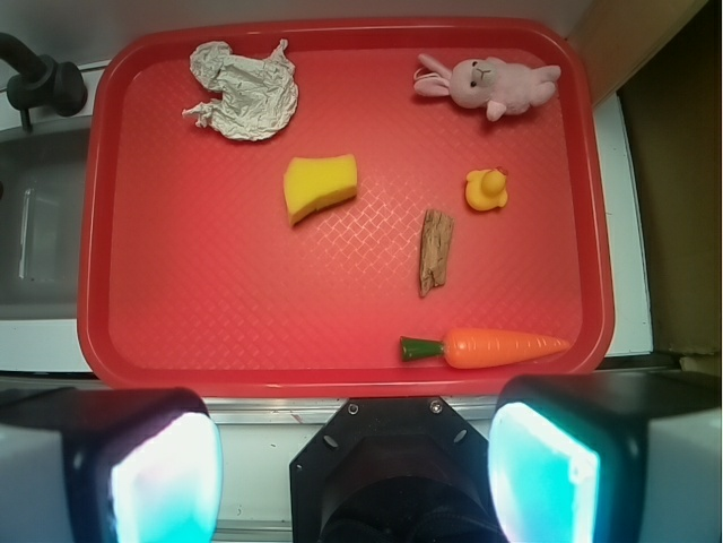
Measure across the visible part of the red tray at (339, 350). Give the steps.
Real size ≈ 41.1 cm
Opposite edges: (86, 210), (601, 204)
Apparent size = √((601 - 86)² + (210 - 204)²) = 515 px
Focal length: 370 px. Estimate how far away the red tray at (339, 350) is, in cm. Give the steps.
Distance = focal length × real size / apparent size = 370 × 41.1 / 515 = 29.5 cm
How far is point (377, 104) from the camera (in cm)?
31.0
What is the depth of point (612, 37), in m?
0.253
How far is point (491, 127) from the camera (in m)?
0.305
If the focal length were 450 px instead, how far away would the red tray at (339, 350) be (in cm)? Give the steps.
Distance = focal length × real size / apparent size = 450 × 41.1 / 515 = 35.9 cm
